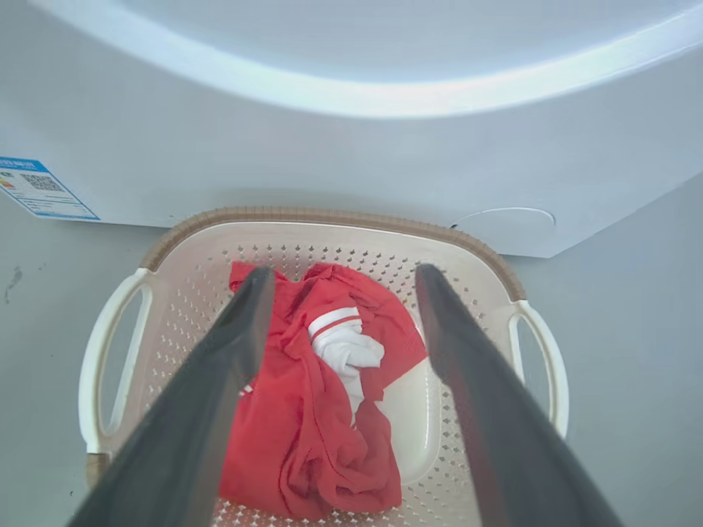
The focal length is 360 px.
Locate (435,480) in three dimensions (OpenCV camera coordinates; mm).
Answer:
(77, 201, 334)

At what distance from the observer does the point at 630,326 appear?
0.481m

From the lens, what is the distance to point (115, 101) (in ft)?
0.765

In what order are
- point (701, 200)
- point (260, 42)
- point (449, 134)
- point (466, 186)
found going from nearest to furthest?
point (260, 42), point (449, 134), point (466, 186), point (701, 200)

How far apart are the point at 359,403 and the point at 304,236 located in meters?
0.160

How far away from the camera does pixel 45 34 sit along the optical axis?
0.187 m

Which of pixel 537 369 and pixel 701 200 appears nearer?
pixel 537 369

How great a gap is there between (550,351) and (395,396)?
0.191m

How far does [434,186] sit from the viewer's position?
0.311 meters

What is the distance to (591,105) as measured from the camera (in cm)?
22.1

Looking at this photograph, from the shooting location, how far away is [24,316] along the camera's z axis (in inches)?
14.80

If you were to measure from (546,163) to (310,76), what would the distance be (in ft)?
0.624

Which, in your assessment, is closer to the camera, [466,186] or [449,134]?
[449,134]

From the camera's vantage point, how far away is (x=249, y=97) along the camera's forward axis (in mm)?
229

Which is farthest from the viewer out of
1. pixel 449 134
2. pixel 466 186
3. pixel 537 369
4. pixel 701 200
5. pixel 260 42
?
pixel 701 200

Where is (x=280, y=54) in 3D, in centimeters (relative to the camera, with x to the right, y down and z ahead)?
(-4.4, -12.9, 21.8)

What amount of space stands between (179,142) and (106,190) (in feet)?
0.419

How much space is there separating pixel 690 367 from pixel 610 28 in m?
0.497

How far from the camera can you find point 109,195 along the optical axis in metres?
0.347

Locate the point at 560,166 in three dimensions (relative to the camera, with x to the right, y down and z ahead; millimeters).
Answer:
(165, -77, 281)

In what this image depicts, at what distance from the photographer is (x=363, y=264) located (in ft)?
1.198

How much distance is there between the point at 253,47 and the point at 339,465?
0.927ft
